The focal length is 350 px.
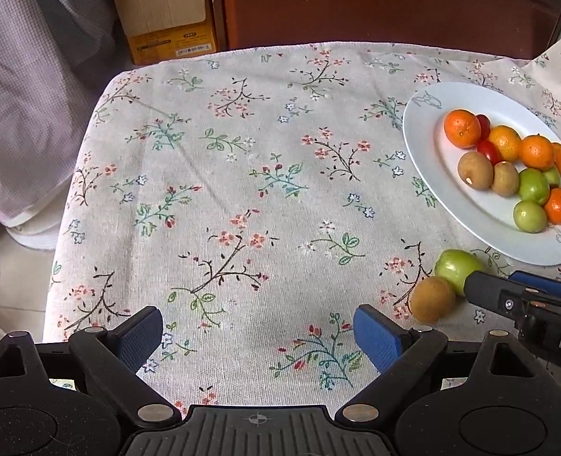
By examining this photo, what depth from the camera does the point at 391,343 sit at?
0.346ft

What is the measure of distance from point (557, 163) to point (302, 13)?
0.944 ft

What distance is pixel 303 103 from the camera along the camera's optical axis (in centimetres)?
29.7

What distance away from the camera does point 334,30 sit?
0.327m

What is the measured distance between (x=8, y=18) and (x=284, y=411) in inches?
18.62

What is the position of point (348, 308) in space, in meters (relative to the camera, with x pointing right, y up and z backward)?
(0.041, -0.047, -0.200)

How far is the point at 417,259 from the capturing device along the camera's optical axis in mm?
215

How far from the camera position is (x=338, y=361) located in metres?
0.182

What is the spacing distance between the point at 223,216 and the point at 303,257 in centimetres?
6.0

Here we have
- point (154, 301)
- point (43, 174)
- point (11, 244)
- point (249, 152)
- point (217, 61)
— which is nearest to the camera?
point (154, 301)

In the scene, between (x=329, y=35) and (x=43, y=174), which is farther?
(x=43, y=174)

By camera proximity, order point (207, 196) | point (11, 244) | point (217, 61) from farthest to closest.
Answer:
point (11, 244)
point (217, 61)
point (207, 196)

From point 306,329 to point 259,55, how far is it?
0.902 ft

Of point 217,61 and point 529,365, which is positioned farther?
point 217,61

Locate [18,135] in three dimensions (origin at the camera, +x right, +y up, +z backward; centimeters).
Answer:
(-37.1, 13.3, -38.4)

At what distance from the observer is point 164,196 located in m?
0.240

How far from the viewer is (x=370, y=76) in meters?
0.316

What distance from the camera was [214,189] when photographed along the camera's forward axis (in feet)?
0.803

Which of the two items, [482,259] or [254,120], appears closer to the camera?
[482,259]

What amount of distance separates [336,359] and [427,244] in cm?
9.9

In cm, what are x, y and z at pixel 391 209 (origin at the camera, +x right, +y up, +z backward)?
(7.8, 1.3, -23.8)

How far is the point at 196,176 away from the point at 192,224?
0.139ft

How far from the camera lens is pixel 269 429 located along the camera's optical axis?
0.184ft
